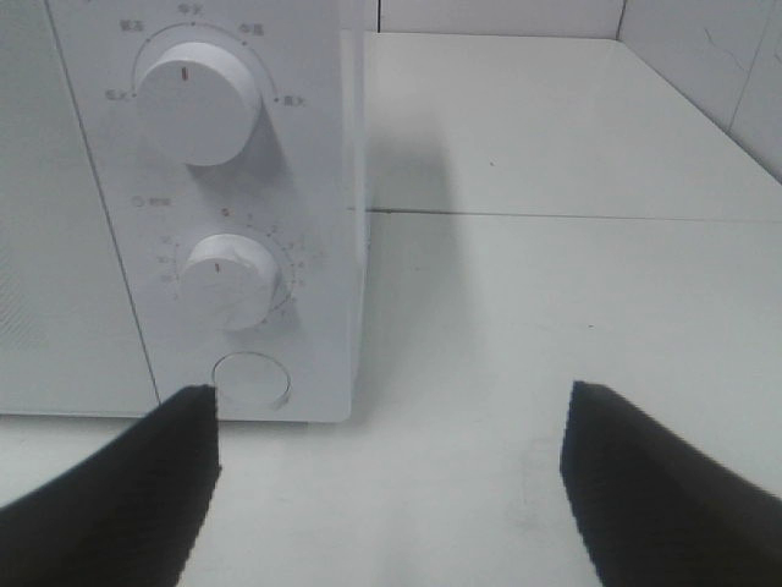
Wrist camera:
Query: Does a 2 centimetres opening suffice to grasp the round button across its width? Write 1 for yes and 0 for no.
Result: 0
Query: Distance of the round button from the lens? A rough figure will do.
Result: 29 centimetres.
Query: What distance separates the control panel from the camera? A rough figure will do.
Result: 22 centimetres.
